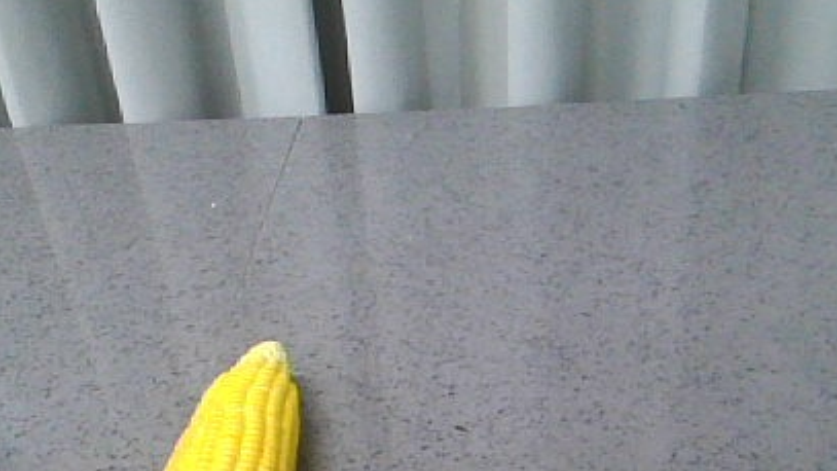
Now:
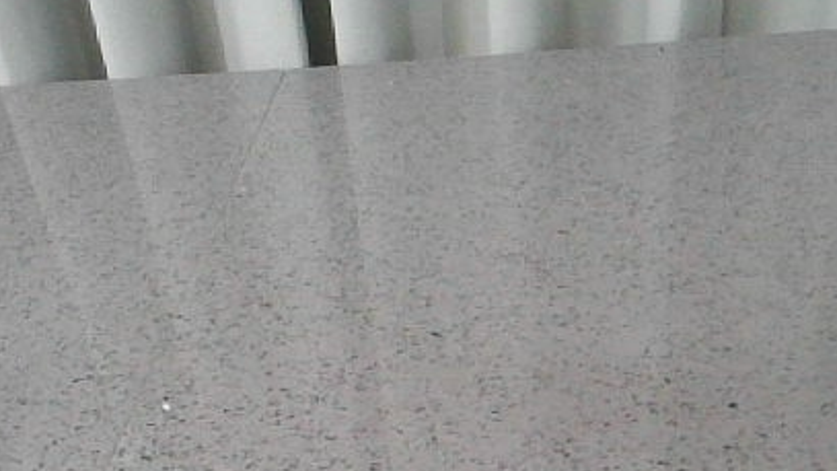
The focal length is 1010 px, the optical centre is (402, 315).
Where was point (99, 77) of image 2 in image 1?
[115, 120]
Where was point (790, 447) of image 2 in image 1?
out of view
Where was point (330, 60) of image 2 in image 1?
[346, 107]
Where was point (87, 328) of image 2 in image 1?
[108, 410]
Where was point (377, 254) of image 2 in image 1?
[399, 333]
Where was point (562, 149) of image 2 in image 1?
[583, 217]
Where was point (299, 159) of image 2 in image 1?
[318, 221]
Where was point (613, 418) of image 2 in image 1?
out of view
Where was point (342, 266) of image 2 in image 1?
[364, 346]
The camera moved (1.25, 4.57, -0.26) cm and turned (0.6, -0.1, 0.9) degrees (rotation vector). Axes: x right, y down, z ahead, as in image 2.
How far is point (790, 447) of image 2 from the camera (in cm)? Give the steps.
Same point in image 1: out of view, so can't triangulate
Depth by eye ≈ 36.2 cm
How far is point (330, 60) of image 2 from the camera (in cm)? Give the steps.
Same point in image 1: (346, 107)
Lens distortion: small
With the camera's turn undone = (346, 107) rotated by (-0.6, 0.1, -0.9) degrees = (345, 119)
Parallax in y = 119 - 60 = 59 px
Pixels from centre = 119 - 315 = -196 px
Depth = (focal length * move down - pixels from centre * move ahead) / parallax = (1010 * 4.57 - (-196) * (-0.26)) / 59 = (4615.7 - 50.96) / 59 = 4564.74 / 59 = 77.4 cm
